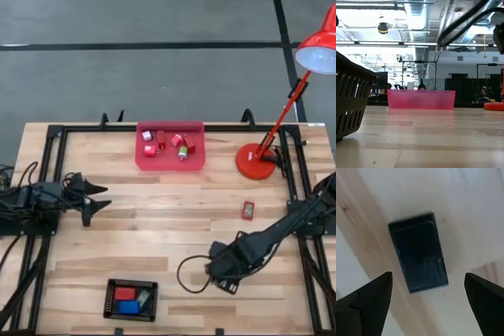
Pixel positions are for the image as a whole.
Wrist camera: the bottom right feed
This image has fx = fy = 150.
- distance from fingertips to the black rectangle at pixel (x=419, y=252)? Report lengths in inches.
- 0.8 inches
